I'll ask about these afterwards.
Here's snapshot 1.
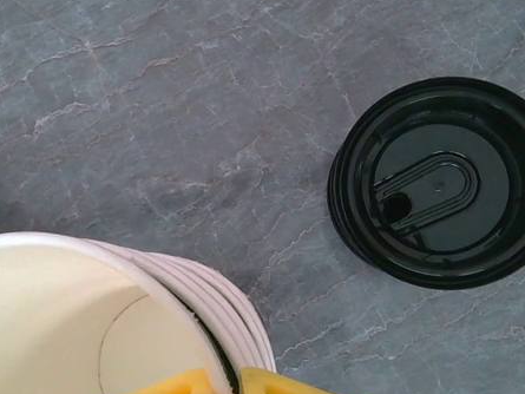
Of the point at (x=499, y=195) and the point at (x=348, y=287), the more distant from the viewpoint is the point at (x=348, y=287).
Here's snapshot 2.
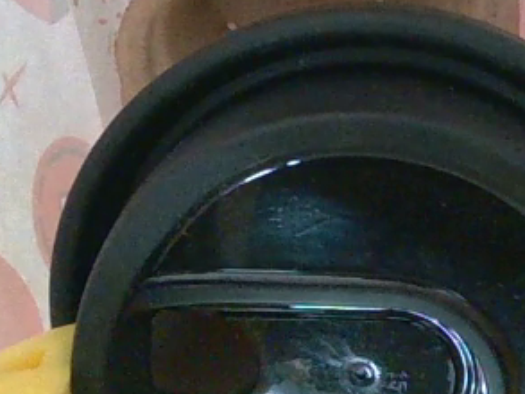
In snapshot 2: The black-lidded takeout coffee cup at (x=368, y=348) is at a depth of 3.3 in.
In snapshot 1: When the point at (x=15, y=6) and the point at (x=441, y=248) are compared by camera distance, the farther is the point at (x=15, y=6).
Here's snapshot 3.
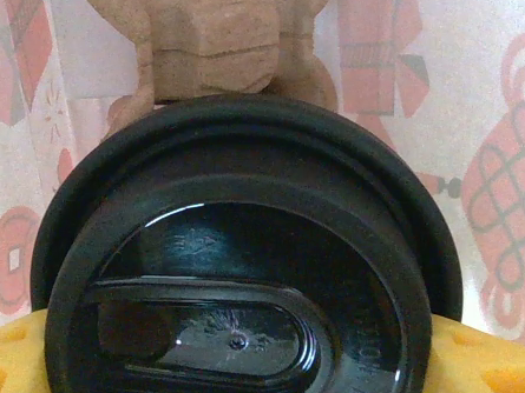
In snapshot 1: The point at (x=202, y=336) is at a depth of 3.3 in.
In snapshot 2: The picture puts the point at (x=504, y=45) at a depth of 3.1 in.
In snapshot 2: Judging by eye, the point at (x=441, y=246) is 3.0 in from the camera.
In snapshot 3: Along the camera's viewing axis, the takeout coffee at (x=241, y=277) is 3.1 in out.
